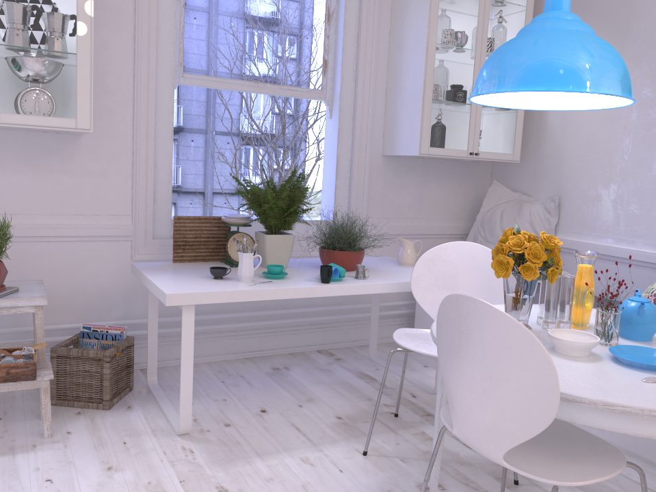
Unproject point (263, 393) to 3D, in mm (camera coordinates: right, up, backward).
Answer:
(-325, -736, -3046)

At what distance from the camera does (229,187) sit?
6.94m

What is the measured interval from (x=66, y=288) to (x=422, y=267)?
5.98 ft

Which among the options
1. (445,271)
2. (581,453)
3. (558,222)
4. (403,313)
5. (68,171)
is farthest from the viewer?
(403,313)

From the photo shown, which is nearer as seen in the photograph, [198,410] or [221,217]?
[198,410]

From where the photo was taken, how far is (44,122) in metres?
2.63

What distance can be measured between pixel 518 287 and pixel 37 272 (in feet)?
7.69

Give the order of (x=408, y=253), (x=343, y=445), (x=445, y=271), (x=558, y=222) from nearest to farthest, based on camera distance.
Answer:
1. (x=343, y=445)
2. (x=445, y=271)
3. (x=408, y=253)
4. (x=558, y=222)

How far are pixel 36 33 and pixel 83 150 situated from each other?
0.66 meters

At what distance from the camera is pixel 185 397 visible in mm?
2488

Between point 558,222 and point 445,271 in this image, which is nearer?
point 445,271

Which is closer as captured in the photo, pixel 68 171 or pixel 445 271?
pixel 445 271

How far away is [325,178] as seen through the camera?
3.94m

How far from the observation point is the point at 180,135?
660 cm

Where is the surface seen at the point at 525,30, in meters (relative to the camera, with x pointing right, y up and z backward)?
(0.68, 0.74, -2.07)

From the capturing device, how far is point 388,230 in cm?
399

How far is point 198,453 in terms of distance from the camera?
239 centimetres

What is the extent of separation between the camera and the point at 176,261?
3.07 meters

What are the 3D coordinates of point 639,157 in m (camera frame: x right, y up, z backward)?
(1.73, 0.49, -3.34)

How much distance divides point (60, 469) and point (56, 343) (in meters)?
1.07

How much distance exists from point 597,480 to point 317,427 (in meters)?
1.46

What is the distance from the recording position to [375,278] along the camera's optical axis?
2930 mm

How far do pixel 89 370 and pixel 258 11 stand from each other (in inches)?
86.5
